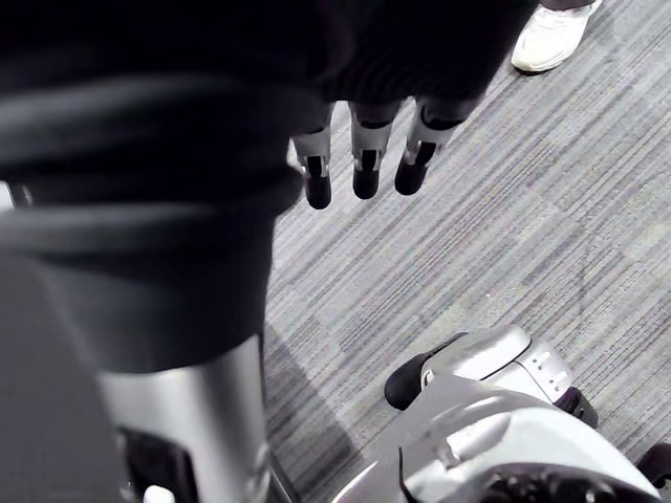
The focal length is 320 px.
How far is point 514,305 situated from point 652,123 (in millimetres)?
396

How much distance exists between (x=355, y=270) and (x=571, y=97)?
51.2cm

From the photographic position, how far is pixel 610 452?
0.434 ft

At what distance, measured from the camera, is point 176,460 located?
6.5 cm

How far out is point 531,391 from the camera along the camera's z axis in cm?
27.5

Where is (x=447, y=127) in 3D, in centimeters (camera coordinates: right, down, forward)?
(4.7, -5.2, 12.2)

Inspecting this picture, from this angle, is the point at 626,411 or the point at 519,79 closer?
the point at 626,411

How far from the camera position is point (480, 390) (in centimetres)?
22.4

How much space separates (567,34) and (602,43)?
73 mm

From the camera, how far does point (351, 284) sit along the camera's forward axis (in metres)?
0.635

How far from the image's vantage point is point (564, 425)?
0.468 feet

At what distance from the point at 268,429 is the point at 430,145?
63.6cm

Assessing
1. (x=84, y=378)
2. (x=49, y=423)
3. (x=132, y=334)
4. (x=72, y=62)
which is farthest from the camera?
(x=84, y=378)

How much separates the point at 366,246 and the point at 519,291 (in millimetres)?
281

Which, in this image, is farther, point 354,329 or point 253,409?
point 354,329

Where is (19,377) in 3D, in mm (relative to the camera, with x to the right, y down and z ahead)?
(-264, 99, 269)

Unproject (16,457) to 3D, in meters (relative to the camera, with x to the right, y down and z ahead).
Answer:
(-0.223, 0.140, 0.222)

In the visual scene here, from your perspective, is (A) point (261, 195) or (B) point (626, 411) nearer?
(A) point (261, 195)

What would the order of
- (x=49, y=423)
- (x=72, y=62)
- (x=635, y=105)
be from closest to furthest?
(x=72, y=62)
(x=49, y=423)
(x=635, y=105)

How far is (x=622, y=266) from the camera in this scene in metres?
0.504

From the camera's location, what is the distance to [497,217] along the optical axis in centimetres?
57.8

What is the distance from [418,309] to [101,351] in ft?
1.870

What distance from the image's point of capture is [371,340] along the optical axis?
0.597 metres
